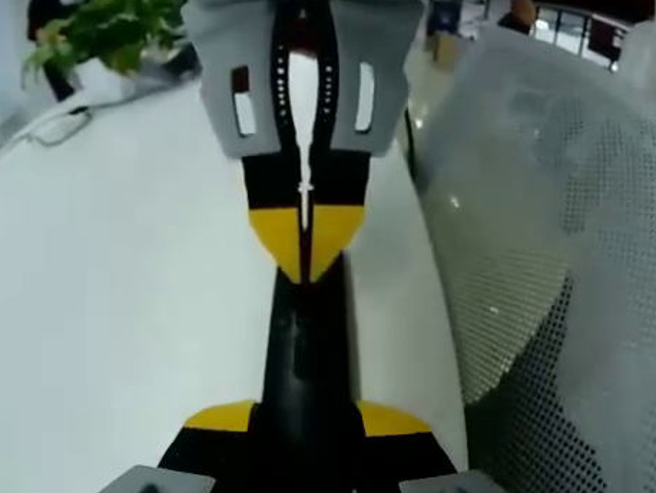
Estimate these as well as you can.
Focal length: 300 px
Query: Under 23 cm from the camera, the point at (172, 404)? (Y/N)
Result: Y
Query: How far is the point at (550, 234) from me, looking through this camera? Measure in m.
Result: roughly 0.163 m
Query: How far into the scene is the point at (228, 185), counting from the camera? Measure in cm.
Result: roughly 25.5 cm
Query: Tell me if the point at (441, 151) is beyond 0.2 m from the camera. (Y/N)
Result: Y
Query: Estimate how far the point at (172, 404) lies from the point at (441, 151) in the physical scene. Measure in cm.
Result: roughly 27.5 cm
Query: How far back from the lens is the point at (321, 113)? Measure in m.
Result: roughly 0.114 m
